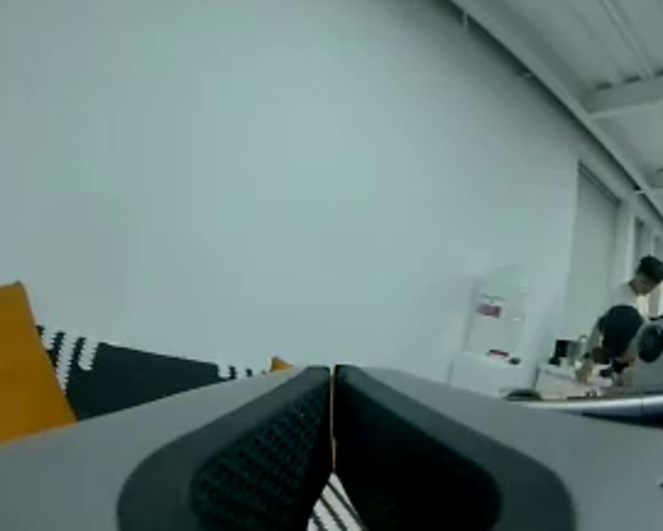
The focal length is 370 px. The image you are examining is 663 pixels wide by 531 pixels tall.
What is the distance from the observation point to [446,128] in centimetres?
197.9

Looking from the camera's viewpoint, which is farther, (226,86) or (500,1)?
(500,1)

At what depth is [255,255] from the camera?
1.49 m

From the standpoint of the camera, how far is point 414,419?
0.08 m

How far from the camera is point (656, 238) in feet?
14.14

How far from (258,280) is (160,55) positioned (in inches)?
38.70

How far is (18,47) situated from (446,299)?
2305 millimetres

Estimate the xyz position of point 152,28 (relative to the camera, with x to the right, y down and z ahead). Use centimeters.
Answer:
(-71.1, -90.0, 117.1)

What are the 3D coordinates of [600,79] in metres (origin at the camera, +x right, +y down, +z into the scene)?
(2.176, -1.401, 2.319)

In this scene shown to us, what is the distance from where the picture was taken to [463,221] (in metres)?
2.10

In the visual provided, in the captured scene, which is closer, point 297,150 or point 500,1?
point 297,150

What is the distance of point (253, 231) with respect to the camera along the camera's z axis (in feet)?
4.86

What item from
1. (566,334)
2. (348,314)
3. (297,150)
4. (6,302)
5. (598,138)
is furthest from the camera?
(566,334)

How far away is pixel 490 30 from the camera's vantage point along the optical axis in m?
1.93

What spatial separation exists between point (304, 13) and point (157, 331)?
5.008 ft

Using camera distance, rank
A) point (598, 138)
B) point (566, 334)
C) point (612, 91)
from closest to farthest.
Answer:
point (612, 91), point (598, 138), point (566, 334)

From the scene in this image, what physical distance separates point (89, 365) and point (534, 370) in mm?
2808

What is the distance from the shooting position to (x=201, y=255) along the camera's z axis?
1386mm

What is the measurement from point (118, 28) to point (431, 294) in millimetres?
1937

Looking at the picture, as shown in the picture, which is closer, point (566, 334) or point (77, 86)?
point (77, 86)

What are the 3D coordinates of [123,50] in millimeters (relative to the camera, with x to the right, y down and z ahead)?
(-798, -783, 1135)

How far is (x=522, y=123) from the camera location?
2.36 m

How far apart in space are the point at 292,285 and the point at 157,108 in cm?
89.5
